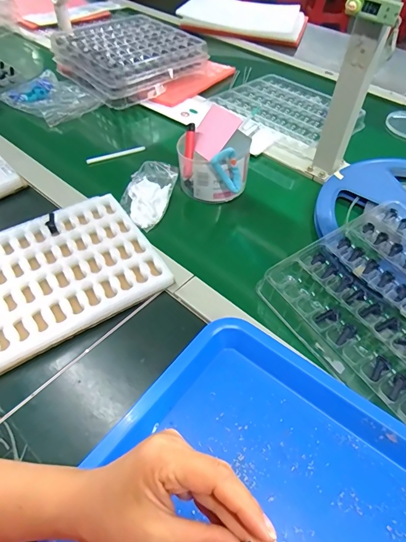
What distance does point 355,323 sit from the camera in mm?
410

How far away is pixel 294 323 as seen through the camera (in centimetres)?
42.2

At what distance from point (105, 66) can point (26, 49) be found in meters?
0.493

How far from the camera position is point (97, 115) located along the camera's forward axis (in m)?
0.791

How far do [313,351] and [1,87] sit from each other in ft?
2.627

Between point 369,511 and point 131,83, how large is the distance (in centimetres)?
77.6

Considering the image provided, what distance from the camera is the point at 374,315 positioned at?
0.415 metres

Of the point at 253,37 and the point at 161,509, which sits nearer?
the point at 161,509

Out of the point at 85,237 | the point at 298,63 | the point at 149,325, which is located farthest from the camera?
the point at 298,63

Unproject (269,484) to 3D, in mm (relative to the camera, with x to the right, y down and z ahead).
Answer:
(60, 191, 322)

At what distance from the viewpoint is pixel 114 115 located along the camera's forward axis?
0.804 meters

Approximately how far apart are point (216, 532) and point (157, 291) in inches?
10.89

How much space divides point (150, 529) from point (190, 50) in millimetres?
862

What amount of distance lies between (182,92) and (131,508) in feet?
2.546

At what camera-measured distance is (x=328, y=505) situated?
31.3 cm

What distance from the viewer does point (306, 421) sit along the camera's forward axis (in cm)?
35.6

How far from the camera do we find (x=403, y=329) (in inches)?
15.81

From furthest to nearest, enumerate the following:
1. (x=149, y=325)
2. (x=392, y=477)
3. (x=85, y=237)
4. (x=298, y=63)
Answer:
(x=298, y=63) → (x=85, y=237) → (x=149, y=325) → (x=392, y=477)

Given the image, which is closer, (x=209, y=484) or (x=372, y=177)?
(x=209, y=484)

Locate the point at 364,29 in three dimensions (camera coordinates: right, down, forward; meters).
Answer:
(0.212, -0.315, 0.466)

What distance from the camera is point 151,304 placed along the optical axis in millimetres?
449

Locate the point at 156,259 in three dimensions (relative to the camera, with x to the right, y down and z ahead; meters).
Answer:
(-0.059, -0.015, 0.466)

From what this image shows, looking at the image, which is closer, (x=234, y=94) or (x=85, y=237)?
(x=85, y=237)
